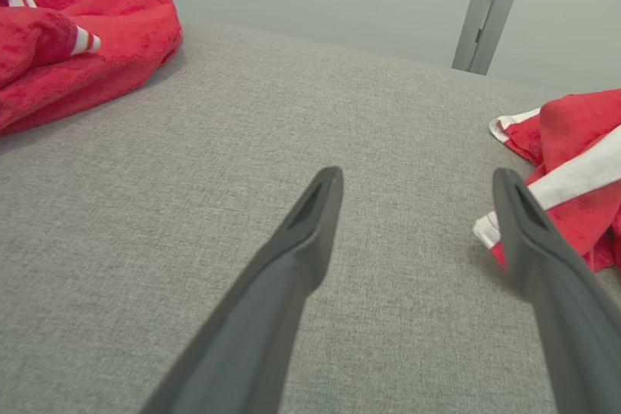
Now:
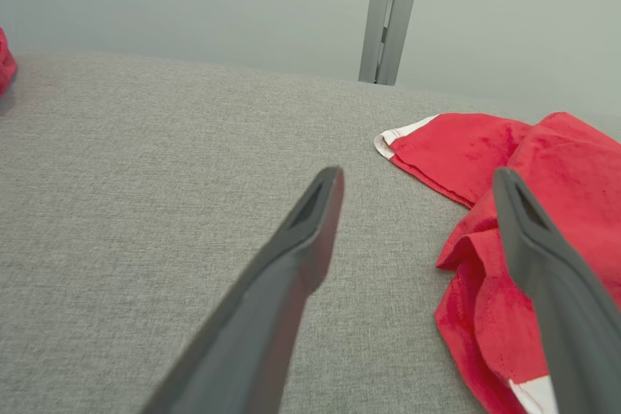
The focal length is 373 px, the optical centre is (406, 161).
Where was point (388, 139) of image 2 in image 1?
[504, 124]
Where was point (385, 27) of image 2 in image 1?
[480, 29]
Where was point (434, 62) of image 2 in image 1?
[527, 60]
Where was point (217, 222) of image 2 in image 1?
[362, 177]
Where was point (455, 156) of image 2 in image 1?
[567, 146]
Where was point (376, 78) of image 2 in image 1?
[467, 71]
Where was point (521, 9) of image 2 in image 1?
out of view
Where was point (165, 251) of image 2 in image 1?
hidden
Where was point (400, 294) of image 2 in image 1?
hidden
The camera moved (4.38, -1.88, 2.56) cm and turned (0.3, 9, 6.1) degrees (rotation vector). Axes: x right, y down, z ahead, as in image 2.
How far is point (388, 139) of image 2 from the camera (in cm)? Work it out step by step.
In image 1: (504, 124)
Lens distortion: small
With the camera's turn undone = (504, 124) rotated by (-0.3, -9, -6.1) degrees = (439, 120)
Shift in x = 439 - 388 = 51 px
Pixels from centre = 439 - 406 = 33 px
Depth = (focal length · move right - pixels from centre · move ahead) / shift = (373 · 4.38 - 33 · 2.56) / 51 = (1633.74 - 84.48) / 51 = 1549.26 / 51 = 30.4 cm
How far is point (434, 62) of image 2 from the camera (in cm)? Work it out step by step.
In image 1: (527, 60)
Lens distortion: small
With the camera's turn undone = (527, 60) rotated by (-0.3, -9, -6.1) degrees = (454, 57)
Shift in x = 454 - 434 = 20 px
Pixels from centre = 454 - 406 = 48 px
Depth = (focal length · move right - pixels from centre · move ahead) / shift = (373 · 4.38 - 48 · 2.56) / 20 = (1633.74 - 122.88) / 20 = 1510.86 / 20 = 75.5 cm
